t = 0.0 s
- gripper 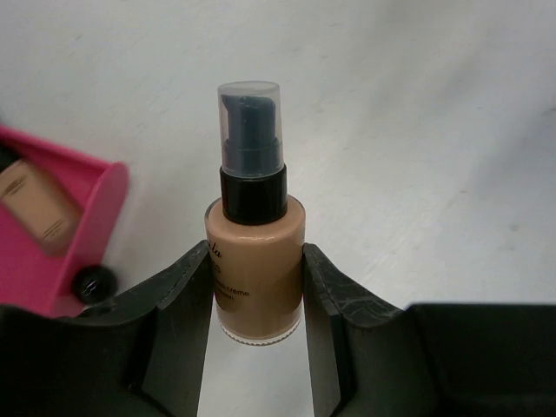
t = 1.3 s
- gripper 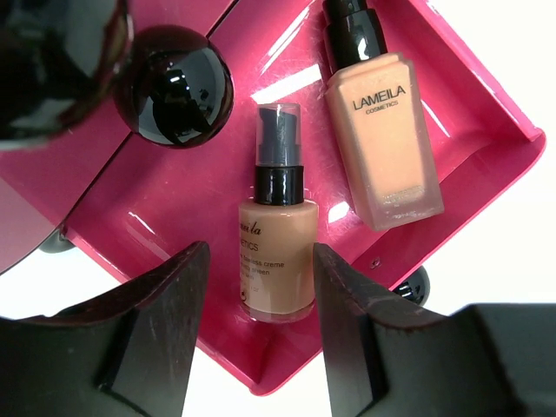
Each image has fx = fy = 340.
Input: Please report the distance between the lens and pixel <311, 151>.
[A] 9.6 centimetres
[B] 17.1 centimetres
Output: [B] 17.1 centimetres
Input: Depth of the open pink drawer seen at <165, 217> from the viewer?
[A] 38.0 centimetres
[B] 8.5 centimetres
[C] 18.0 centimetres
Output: [C] 18.0 centimetres
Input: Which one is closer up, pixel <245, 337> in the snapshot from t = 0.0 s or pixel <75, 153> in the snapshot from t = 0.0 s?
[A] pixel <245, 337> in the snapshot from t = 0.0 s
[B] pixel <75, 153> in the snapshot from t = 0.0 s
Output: [A] pixel <245, 337> in the snapshot from t = 0.0 s
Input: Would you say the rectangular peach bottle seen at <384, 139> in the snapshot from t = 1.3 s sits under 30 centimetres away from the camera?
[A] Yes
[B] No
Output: [A] Yes
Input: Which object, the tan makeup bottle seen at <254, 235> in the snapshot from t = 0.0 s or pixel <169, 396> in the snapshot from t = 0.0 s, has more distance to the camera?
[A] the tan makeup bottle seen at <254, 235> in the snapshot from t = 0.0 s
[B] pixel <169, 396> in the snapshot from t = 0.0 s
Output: [A] the tan makeup bottle seen at <254, 235> in the snapshot from t = 0.0 s
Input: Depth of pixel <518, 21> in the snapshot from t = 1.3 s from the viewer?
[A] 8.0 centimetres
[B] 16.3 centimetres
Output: [B] 16.3 centimetres
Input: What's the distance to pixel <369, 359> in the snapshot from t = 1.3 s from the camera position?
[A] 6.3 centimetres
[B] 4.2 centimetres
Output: [A] 6.3 centimetres
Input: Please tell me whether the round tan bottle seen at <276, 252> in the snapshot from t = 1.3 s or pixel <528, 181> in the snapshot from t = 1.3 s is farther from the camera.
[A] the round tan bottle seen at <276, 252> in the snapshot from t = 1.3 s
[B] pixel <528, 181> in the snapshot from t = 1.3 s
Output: [B] pixel <528, 181> in the snapshot from t = 1.3 s
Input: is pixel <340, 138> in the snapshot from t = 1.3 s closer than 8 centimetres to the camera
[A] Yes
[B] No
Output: [B] No
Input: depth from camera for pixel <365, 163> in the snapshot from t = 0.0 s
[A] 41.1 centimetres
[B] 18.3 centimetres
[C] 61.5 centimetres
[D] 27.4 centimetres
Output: [D] 27.4 centimetres
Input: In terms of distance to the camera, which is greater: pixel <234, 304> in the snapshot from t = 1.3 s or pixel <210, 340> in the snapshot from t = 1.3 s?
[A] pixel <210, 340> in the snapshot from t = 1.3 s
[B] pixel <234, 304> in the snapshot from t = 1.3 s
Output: [B] pixel <234, 304> in the snapshot from t = 1.3 s
